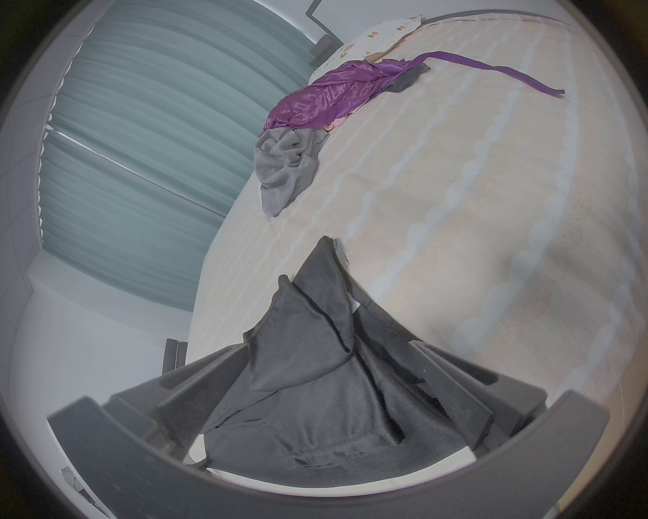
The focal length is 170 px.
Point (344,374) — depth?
~127 millimeters
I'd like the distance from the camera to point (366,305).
~150 millimeters
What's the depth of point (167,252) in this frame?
~1454 millimeters
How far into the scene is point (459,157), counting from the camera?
~124 millimeters
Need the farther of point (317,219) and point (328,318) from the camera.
Point (317,219)
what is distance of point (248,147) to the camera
~1215 millimeters
